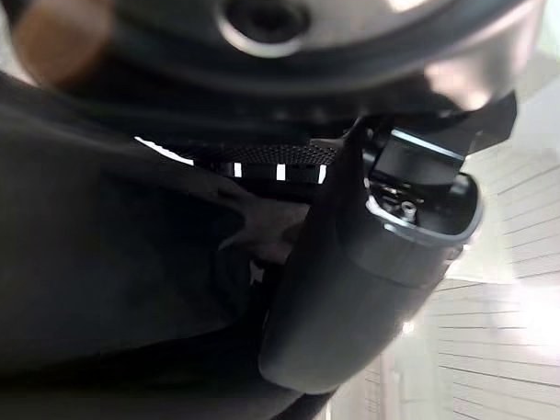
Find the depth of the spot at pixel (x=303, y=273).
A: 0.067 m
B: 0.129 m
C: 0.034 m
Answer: A
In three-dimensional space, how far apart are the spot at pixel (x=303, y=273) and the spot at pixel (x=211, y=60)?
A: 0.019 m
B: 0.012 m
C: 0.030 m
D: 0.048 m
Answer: D
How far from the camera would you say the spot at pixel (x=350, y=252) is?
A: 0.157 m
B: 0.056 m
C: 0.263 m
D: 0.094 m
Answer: B
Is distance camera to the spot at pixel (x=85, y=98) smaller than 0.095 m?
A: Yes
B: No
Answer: A
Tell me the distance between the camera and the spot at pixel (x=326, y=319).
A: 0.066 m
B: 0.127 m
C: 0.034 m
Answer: A
